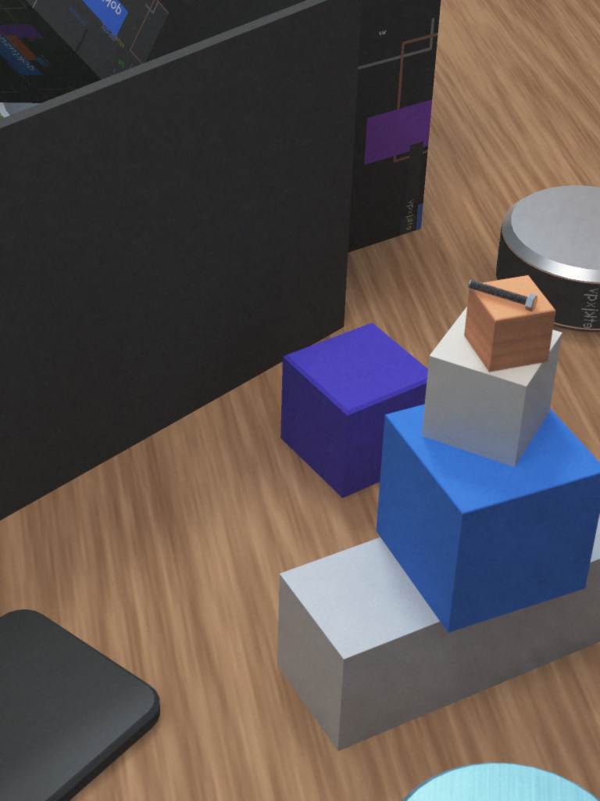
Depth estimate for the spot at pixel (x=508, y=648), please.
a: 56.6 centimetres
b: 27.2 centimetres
a

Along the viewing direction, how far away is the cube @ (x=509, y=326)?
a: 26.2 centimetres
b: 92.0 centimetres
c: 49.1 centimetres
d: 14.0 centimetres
c

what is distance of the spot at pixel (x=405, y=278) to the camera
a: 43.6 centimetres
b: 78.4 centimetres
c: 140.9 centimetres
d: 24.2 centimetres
b

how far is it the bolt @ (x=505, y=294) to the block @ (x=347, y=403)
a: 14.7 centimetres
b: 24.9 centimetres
a

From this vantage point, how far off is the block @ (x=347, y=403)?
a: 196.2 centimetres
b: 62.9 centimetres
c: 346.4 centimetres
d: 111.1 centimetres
b

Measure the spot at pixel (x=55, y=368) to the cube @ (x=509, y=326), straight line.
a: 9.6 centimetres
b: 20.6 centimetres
b

